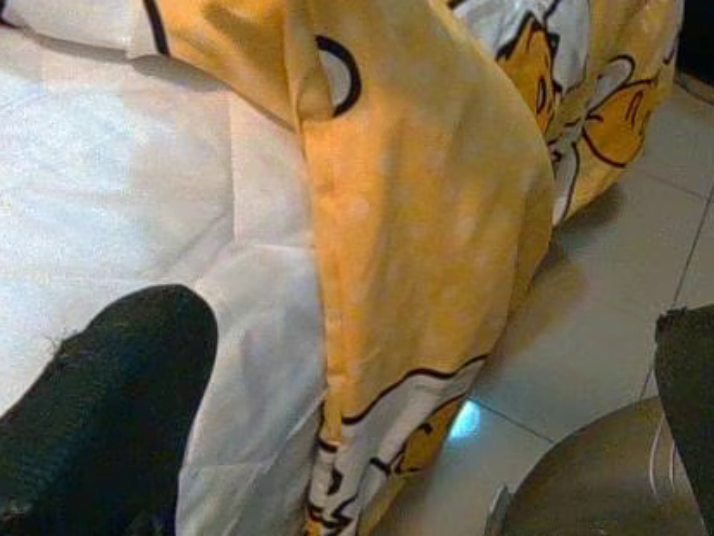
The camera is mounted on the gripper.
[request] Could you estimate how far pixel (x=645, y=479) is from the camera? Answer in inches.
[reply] 14.8in.
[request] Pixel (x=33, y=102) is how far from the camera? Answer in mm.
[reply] 368mm.
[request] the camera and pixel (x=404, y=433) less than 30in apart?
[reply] Yep.
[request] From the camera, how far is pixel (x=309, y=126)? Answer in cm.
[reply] 35.1cm.
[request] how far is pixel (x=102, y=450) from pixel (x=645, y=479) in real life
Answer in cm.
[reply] 37.2cm.
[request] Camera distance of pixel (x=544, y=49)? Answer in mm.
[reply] 535mm.
